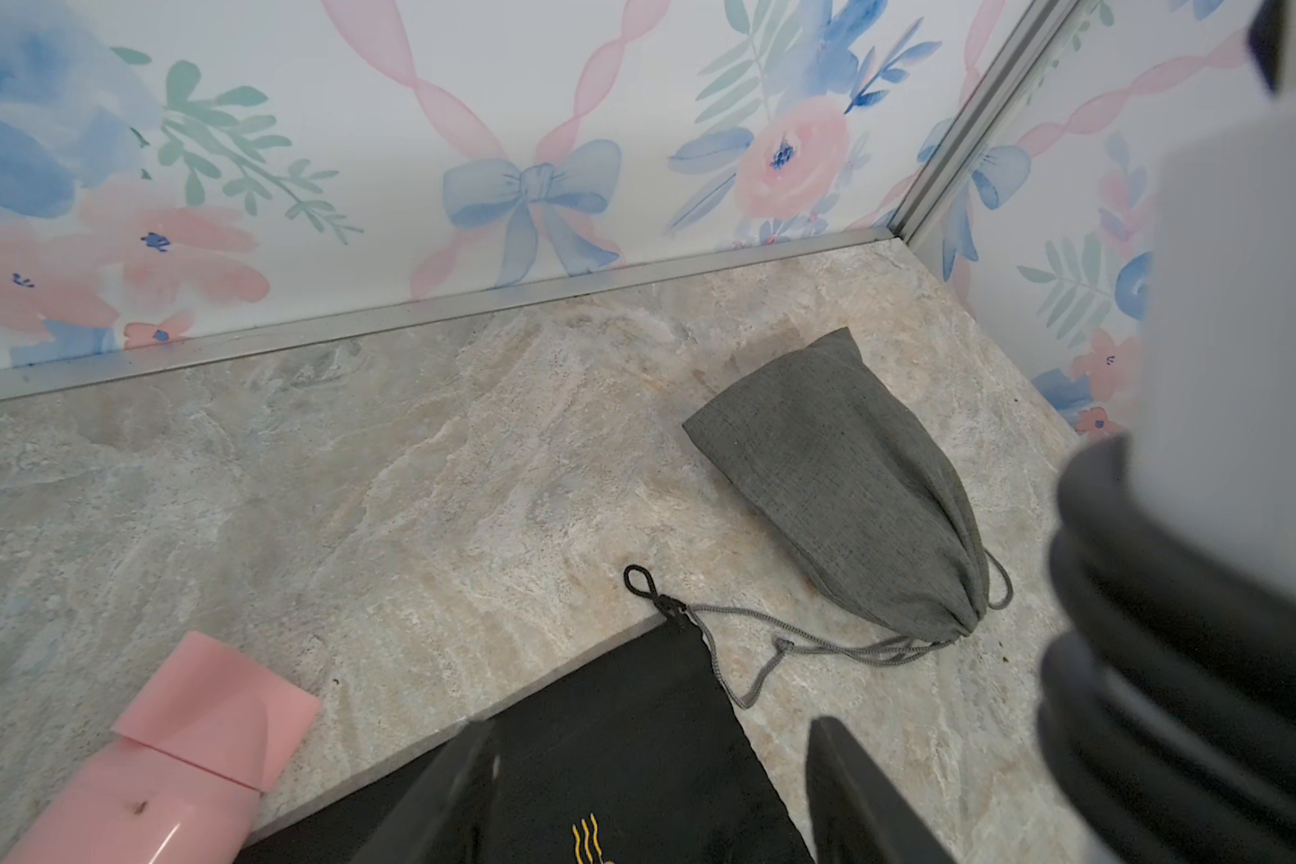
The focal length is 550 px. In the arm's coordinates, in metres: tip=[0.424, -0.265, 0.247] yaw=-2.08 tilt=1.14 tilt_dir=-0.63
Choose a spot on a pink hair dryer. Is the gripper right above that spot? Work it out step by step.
Pink hair dryer: at (135, 840)
Spot straight below the gripper: (541, 828)
Offset right in the image ≈ -0.145 m
Offset up in the image ≈ -0.007 m
Image right, in the arm's axes = (cos(yaw), sin(yaw)) = (cos(-2.08), sin(-2.08)) = (-0.487, -0.873)
Image up, in the arm's axes = (-sin(yaw), cos(yaw)) = (0.873, -0.487)
Move = offset right × image right + offset up × image up = -0.145 × (-0.487, -0.873) + (-0.007) × (0.873, -0.487) = (0.065, 0.130) m
New position = tip + move = (0.424, -0.265) + (0.065, 0.130) = (0.489, -0.135) m
Distance to move = √(0.065² + 0.130²) = 0.145 m
Lined up (within 0.02 m)? 0.145 ≥ 0.02, so no
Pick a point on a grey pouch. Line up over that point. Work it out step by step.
Grey pouch: at (813, 441)
Spot straight below the gripper: (541, 828)
Offset right in the image ≈ 0.157 m
Offset up in the image ≈ 0.207 m
Image right, in the arm's axes = (cos(yaw), sin(yaw)) = (cos(-2.08), sin(-2.08)) = (-0.487, -0.873)
Image up, in the arm's axes = (-sin(yaw), cos(yaw)) = (0.873, -0.487)
Move = offset right × image right + offset up × image up = 0.157 × (-0.487, -0.873) + 0.207 × (0.873, -0.487) = (0.104, -0.238) m
New position = tip + move = (0.424, -0.265) + (0.104, -0.238) = (0.528, -0.503) m
Distance to move = √(0.104² + (-0.238)²) = 0.260 m
Lined up already (within 0.02 m)? 0.260 ≥ 0.02, so no
